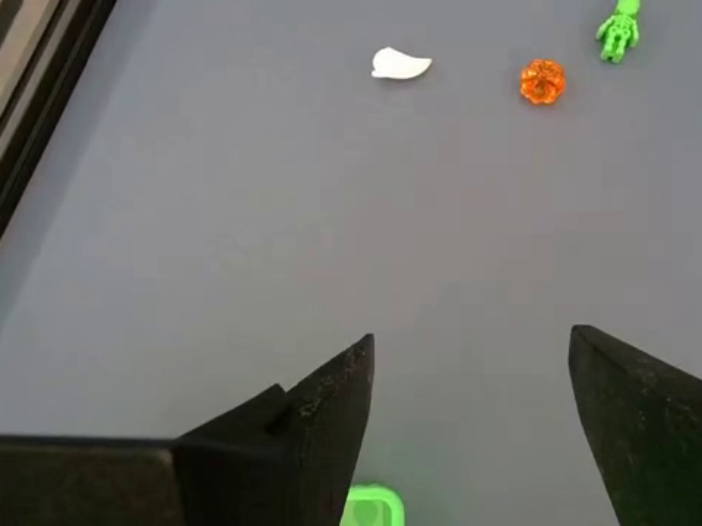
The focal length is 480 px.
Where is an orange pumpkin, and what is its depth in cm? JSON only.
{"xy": [541, 73], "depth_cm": 25.0}
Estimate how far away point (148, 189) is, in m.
0.266
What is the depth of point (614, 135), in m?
0.249
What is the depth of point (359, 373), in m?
0.089
